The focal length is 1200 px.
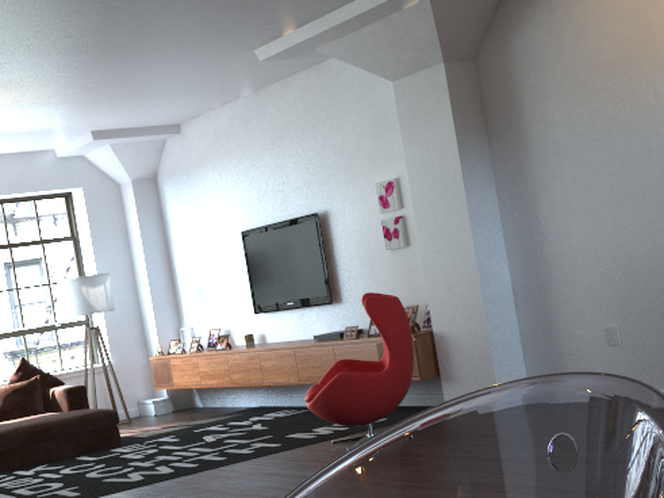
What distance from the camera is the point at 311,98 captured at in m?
10.6

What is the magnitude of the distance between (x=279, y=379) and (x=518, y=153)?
3298mm

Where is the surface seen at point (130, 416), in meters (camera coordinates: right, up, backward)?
(-2.19, -1.82, -12.91)

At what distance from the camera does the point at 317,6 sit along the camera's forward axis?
8234mm

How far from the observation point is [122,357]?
1294cm

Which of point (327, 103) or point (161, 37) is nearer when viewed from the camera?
point (161, 37)

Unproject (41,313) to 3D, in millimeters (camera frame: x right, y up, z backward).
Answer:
(-3152, -695, -12834)

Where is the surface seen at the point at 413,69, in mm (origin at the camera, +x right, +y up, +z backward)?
(592, 1316, -8931)

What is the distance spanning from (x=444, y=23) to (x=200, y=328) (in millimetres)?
5354

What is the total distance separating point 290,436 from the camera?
912cm

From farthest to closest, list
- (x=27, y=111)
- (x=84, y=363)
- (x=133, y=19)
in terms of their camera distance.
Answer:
(x=84, y=363), (x=27, y=111), (x=133, y=19)

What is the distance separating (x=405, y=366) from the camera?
26.4ft

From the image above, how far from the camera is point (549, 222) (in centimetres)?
846

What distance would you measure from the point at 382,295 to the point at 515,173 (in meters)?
1.31

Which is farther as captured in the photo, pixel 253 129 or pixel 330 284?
pixel 253 129

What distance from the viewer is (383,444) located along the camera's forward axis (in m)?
1.34

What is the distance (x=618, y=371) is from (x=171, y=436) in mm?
4132

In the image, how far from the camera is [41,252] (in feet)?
42.4

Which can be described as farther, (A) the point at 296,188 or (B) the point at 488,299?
(A) the point at 296,188

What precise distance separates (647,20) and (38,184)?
7.17m

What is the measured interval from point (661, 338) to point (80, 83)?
15.8ft

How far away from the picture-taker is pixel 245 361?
36.5 ft

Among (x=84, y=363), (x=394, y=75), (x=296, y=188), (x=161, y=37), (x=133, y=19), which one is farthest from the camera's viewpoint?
(x=84, y=363)
